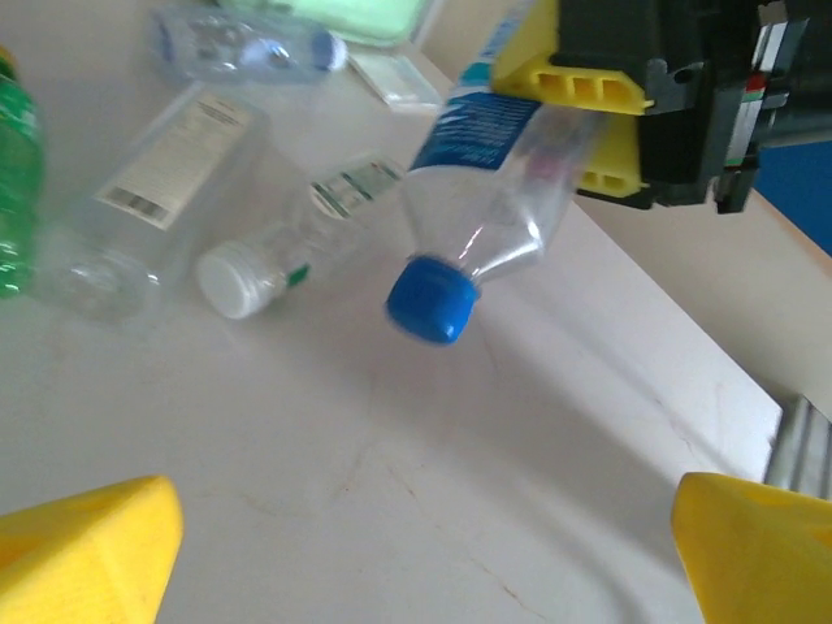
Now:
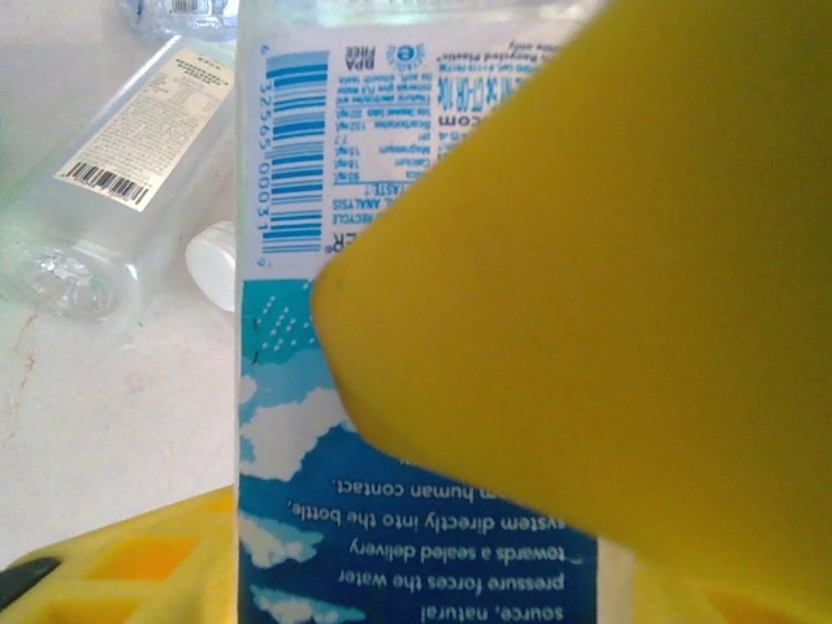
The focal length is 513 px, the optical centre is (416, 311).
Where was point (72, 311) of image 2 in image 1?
[97, 313]
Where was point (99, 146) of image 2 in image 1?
[132, 174]
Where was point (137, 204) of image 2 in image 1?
[161, 224]
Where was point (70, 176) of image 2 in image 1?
[109, 198]
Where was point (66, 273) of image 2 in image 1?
[97, 280]
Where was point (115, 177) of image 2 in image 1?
[144, 201]
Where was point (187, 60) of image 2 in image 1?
[207, 102]
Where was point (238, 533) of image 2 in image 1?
moved
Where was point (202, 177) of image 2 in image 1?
[215, 203]
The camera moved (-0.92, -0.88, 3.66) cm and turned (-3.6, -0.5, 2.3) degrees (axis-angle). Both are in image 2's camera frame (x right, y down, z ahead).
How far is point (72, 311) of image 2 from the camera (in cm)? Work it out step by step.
In image 1: (97, 313)
Lens distortion: small
With the camera's turn undone = (97, 313) rotated by (3.6, 0.5, -2.3) degrees = (103, 293)
Shift in x = 103 − 72 = 31 px
Pixels from centre = 103 − 416 = -313 px
Depth = (focal length × move right − pixels from centre × move ahead) ÷ shift = (513 × (-0.92) − (-313) × 3.66) ÷ 31 = (-471.96 − (-1145.58)) ÷ 31 = 673.62 ÷ 31 = 21.7 cm
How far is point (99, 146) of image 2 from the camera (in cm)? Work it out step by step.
In image 1: (132, 174)
Lens distortion: small
With the camera's turn undone = (132, 174) rotated by (3.6, 0.5, -2.3) degrees = (127, 151)
Shift in x = 127 − 99 = 28 px
Pixels from centre = 127 − 416 = -289 px
Depth = (focal length × move right − pixels from centre × move ahead) ÷ shift = (513 × (-0.92) − (-289) × 3.66) ÷ 28 = (-471.96 − (-1057.74)) ÷ 28 = 585.78 ÷ 28 = 20.9 cm
